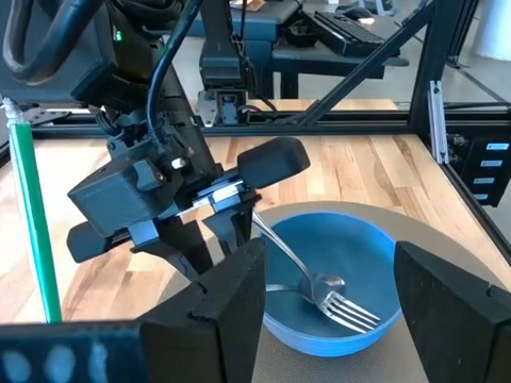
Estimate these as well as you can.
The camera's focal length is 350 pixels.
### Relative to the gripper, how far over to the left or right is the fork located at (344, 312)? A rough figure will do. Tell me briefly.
Approximately 29mm to the right.

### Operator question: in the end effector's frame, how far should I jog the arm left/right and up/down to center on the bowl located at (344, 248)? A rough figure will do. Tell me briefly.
Go 34mm to the right and 129mm down.

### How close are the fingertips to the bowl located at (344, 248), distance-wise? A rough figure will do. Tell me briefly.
The gap is 273mm.

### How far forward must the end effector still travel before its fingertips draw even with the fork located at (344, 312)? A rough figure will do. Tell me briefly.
180mm or so.

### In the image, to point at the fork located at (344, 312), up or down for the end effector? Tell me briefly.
I'd say down.

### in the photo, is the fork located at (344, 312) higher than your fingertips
No.

